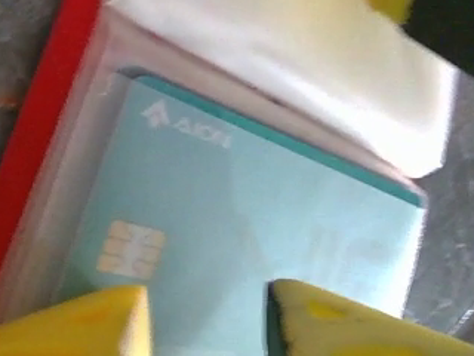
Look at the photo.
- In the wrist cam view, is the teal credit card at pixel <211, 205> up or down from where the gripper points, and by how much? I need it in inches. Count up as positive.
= +0.5
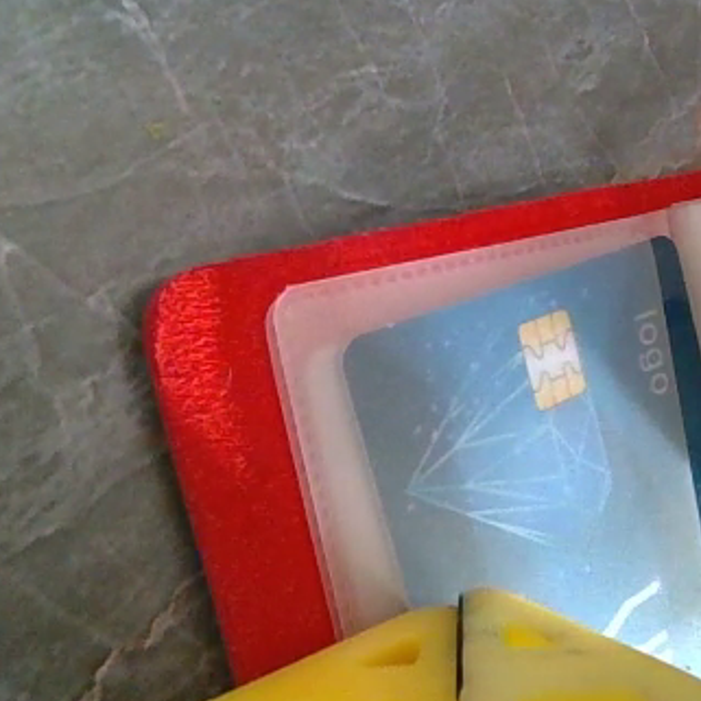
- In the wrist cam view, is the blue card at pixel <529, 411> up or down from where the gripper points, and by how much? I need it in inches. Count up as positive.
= +0.7
